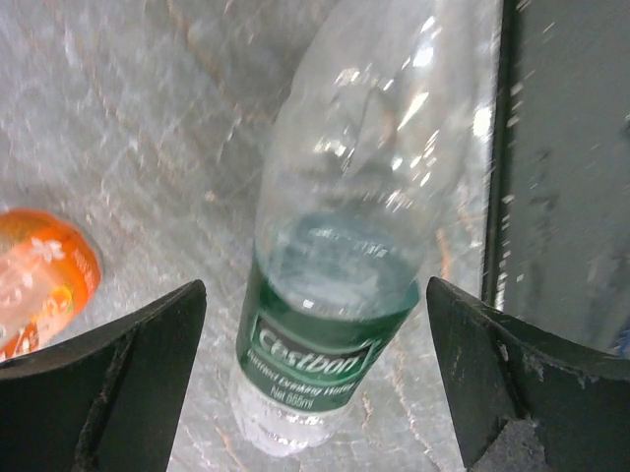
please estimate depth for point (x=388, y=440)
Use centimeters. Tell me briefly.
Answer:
Roughly 26.4 cm from the viewpoint.
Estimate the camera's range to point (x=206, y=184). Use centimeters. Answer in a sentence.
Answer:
It's roughly 18.0 cm from the lens.
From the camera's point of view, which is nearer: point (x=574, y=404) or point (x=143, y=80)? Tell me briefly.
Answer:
Looks like point (x=574, y=404).
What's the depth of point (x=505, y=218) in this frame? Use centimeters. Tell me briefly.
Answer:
Looks like 16.5 cm.
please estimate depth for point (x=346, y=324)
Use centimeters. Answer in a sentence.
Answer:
It's 12.4 cm away.
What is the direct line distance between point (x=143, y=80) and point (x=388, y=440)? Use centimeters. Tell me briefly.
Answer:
Around 26.0 cm, point to point.
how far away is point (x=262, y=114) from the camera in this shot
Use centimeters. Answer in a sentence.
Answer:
I'd estimate 15.8 cm.
